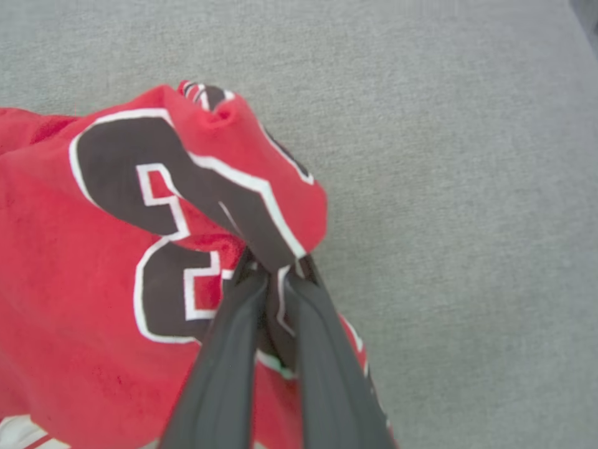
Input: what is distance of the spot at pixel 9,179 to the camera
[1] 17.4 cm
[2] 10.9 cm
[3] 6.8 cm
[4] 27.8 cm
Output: 2
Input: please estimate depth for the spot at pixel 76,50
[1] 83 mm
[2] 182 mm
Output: 2
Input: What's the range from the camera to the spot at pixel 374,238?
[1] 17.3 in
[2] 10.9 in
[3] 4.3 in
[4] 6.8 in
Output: 4
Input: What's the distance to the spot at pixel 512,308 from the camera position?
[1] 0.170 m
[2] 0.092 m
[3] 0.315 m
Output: 1
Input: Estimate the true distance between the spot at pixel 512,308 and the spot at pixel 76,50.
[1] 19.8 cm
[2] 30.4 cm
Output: 2
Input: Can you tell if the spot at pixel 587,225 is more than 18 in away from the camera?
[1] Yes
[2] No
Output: 2
